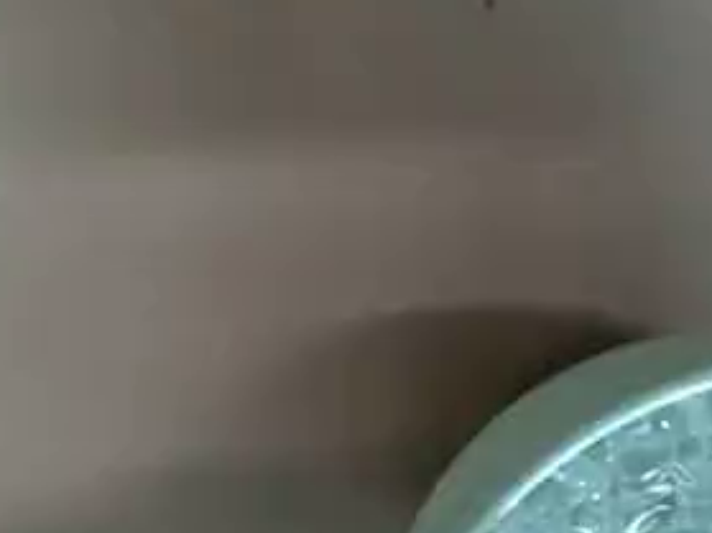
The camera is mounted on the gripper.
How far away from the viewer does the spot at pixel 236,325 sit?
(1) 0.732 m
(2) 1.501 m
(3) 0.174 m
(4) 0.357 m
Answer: (3)
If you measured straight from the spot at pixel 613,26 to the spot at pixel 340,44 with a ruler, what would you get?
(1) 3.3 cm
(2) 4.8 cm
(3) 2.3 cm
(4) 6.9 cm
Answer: (2)
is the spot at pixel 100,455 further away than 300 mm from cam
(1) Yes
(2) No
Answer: (2)
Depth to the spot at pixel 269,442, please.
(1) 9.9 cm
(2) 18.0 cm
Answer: (2)
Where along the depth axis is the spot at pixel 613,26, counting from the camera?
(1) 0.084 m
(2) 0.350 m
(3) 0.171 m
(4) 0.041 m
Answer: (3)
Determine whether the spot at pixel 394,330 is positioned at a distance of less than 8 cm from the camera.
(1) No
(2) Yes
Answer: (1)
